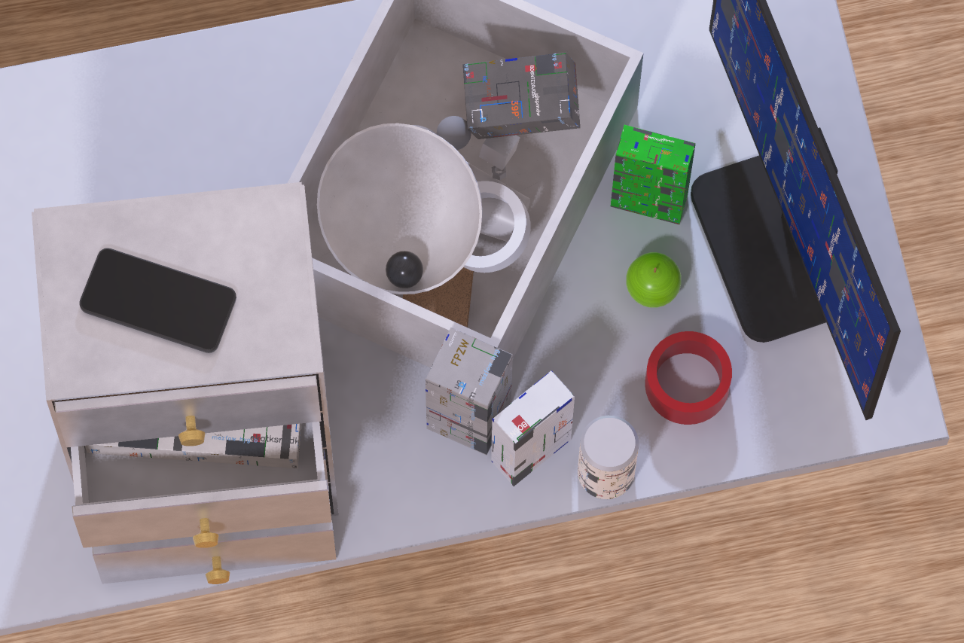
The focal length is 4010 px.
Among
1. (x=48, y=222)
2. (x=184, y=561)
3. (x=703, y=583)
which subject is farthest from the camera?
(x=703, y=583)

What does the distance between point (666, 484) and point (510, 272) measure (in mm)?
314

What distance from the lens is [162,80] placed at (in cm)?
478.6

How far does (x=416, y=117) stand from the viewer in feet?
15.646

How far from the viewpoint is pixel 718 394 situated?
4613 mm

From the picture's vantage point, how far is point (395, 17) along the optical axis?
4687 mm

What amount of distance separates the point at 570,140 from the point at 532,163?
0.179 feet

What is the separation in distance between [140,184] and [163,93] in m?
0.118

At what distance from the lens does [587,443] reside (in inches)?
177.81

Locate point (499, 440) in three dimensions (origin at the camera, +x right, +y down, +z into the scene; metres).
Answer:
(0.020, 0.135, 4.523)

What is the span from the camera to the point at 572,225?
4673 mm

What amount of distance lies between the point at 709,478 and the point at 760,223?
31.7 centimetres

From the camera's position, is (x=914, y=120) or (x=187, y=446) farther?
(x=914, y=120)

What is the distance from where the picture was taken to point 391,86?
478.1cm

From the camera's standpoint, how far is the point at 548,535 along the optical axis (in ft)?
17.650

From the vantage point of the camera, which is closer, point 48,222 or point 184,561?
point 48,222

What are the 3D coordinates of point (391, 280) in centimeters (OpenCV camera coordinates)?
(-10.3, -4.7, 456.0)
